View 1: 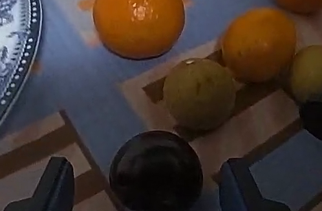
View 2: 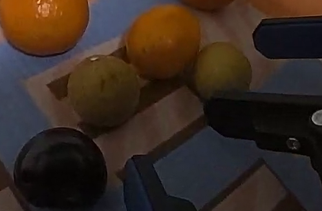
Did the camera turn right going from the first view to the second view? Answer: yes
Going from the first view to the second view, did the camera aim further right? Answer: yes
